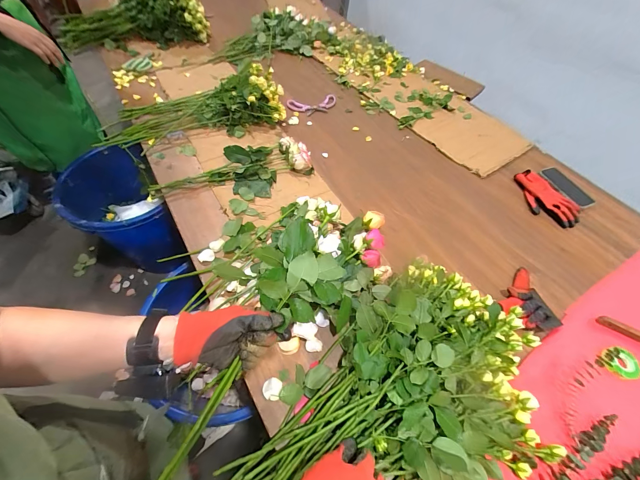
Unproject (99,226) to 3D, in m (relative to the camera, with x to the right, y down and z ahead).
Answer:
(-0.834, -0.051, 1.049)

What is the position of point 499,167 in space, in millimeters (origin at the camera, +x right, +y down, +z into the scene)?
(589, -236, 908)

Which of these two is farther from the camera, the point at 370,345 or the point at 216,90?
the point at 216,90

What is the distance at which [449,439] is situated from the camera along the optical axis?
17.58 inches

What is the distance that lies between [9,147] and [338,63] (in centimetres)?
145.1

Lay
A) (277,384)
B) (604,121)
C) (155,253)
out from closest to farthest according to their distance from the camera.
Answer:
(277,384), (155,253), (604,121)

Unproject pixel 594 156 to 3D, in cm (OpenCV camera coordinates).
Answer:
(172.4, -52.3, 174.2)

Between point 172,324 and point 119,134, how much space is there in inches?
37.86

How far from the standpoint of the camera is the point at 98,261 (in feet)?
5.046

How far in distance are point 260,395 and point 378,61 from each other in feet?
4.485

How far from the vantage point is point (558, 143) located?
1.814m

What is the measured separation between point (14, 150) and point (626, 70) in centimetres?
277.1

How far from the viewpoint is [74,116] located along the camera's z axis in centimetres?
118.8

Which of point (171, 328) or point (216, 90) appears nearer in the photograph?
point (171, 328)

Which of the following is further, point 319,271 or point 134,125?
point 134,125

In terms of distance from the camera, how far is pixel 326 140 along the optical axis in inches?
40.10

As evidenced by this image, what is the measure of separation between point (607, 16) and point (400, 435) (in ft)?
5.949

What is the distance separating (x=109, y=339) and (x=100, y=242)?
5.311ft

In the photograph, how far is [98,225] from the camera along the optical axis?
1.049m

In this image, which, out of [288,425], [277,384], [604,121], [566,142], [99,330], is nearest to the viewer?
[99,330]

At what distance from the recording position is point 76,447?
1.112 ft

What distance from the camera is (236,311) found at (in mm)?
392

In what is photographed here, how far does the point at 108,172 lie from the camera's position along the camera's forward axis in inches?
53.46
